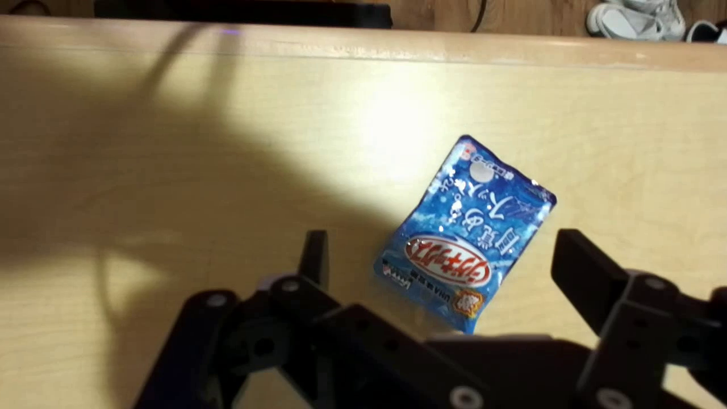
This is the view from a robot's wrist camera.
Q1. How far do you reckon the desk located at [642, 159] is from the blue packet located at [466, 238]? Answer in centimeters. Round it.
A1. 15cm

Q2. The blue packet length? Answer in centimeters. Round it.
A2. 12cm

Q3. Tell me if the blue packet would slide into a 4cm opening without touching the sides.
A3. no

